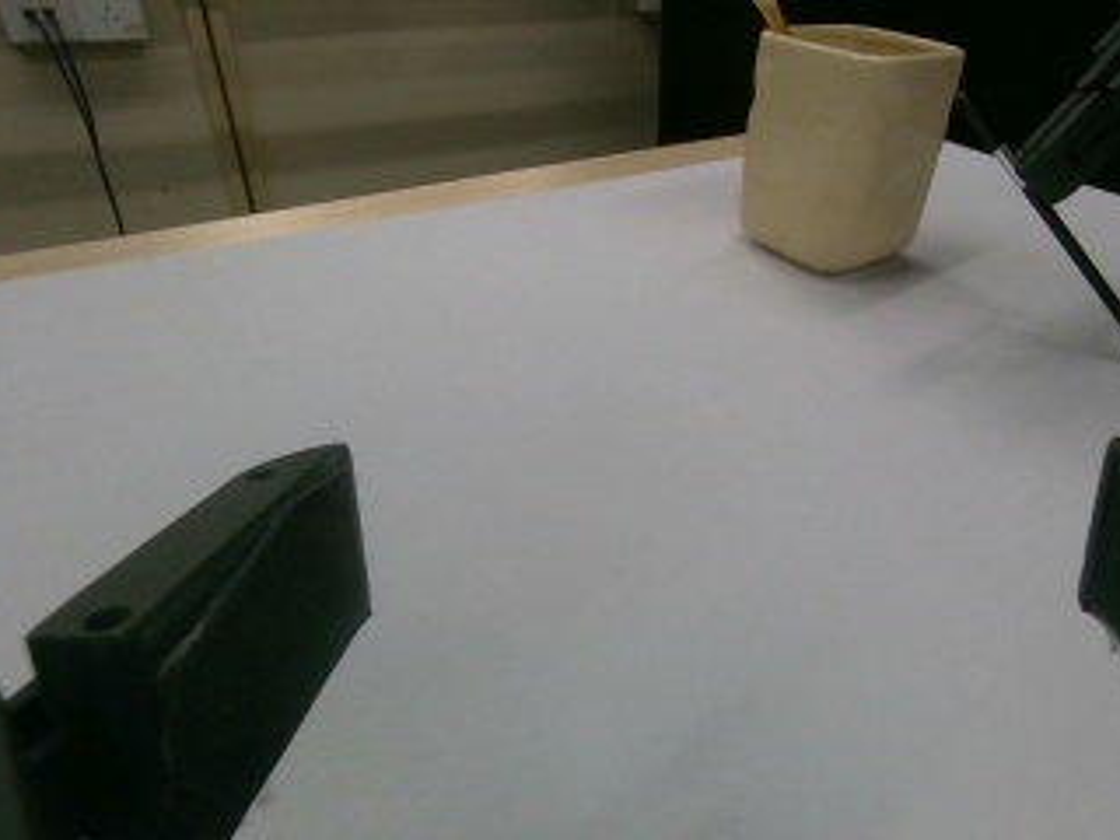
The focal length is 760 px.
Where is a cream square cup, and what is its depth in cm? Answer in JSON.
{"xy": [855, 82], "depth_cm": 35.0}
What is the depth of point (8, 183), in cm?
115.8
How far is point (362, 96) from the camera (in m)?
1.461
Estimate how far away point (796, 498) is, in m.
0.260
